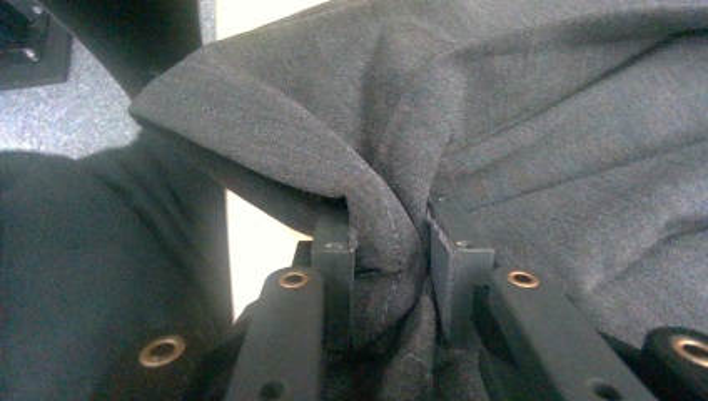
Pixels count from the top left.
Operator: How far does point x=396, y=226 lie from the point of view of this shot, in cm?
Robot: 9.2 cm
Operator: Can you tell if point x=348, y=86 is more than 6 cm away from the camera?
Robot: Yes
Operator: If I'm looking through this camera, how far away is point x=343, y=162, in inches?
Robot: 3.7 in
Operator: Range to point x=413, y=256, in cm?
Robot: 9.4 cm
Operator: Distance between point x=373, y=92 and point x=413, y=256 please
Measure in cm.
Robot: 6.4 cm
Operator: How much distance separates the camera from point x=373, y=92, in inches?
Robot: 5.1 in
